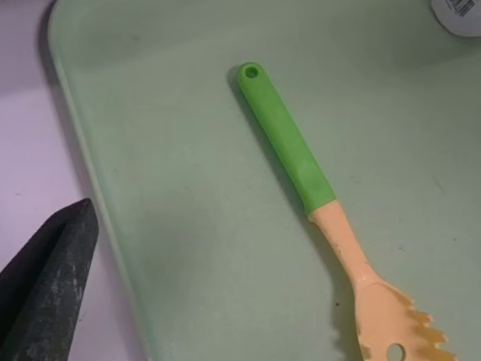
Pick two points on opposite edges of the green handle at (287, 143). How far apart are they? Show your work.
True size ≈ 7.6 cm
Edges: (245, 64), (321, 206)
Size in the image = √((321 - 245)² + (206 - 64)²) = 161 px
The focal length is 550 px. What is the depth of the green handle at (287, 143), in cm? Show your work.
Depth = focal length · true size / size in the image = 550 · 7.6 / 161 = 26.0 cm
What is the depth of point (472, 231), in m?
0.267
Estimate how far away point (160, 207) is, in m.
0.245
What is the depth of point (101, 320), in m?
0.234
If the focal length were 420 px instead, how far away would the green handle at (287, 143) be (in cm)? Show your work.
Depth = focal length · true size / size in the image = 420 · 7.6 / 161 = 19.8 cm
